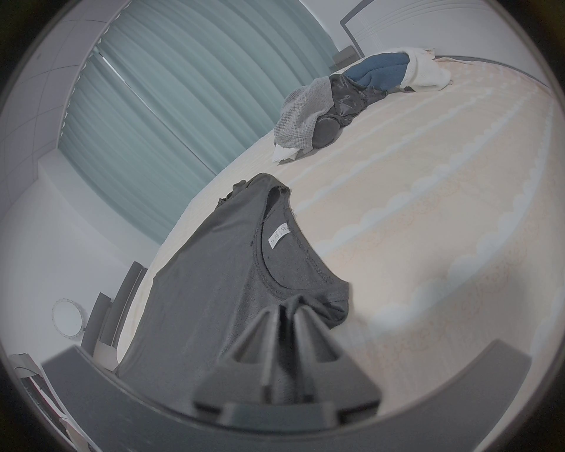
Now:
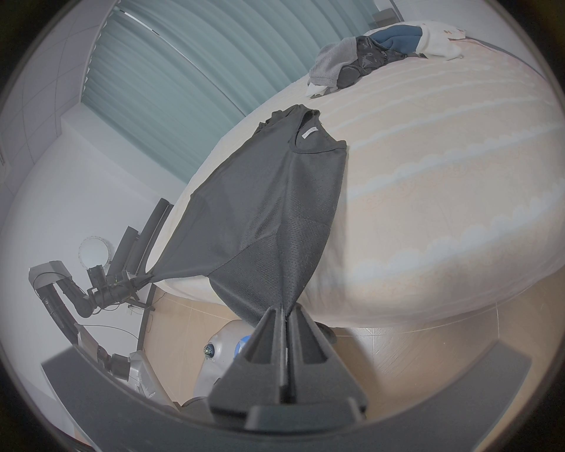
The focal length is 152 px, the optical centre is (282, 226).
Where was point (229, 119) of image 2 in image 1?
[200, 179]
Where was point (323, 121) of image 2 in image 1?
[303, 220]
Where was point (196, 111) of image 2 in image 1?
[166, 171]
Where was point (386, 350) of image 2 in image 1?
out of view
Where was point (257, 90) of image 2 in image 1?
[226, 147]
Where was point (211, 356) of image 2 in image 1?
out of view
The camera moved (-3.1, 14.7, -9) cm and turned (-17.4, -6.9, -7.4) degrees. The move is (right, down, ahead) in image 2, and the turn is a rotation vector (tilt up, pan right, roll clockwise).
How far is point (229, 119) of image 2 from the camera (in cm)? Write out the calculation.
Match in image 1: (200, 179)
Lens distortion: too large to triangulate
Depth ≈ 144.4 cm
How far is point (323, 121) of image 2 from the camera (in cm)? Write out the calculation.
Match in image 1: (303, 220)
Lens distortion: too large to triangulate
Depth ≈ 25.1 cm
